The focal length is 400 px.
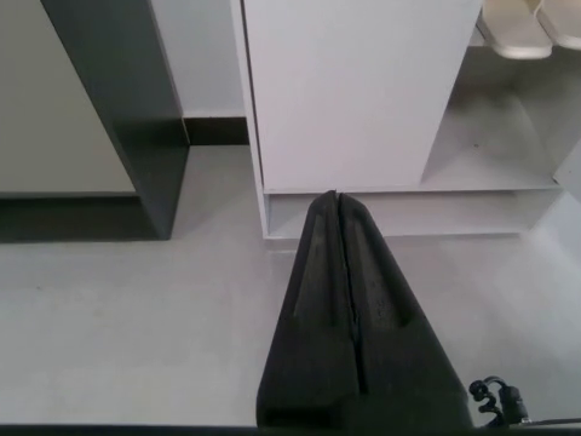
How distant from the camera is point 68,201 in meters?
0.753

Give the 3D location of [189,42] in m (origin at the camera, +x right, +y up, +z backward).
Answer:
(-0.182, 0.316, -0.720)

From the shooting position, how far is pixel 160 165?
2.303 ft

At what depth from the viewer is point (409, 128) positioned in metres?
0.528

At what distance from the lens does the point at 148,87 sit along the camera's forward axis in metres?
0.657

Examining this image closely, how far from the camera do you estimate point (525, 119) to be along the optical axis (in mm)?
678

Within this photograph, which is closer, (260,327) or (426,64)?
(426,64)

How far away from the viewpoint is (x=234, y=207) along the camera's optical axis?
776 mm

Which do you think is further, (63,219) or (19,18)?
(63,219)

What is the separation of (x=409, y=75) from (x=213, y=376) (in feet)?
1.621

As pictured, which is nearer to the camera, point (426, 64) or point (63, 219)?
point (426, 64)

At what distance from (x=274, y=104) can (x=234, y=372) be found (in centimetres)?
38.8

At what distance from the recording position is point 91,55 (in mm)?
480

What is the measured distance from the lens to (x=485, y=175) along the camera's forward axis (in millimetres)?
619

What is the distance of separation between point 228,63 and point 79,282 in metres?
0.475

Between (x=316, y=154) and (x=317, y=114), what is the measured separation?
0.224 ft

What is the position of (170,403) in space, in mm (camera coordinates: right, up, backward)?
(-172, -266, -565)

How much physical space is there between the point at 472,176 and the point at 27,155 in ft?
2.162

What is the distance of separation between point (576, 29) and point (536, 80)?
0.643 feet

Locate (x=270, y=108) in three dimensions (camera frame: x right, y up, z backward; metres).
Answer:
(-0.025, 0.139, -0.504)

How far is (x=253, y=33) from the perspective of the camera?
430 millimetres
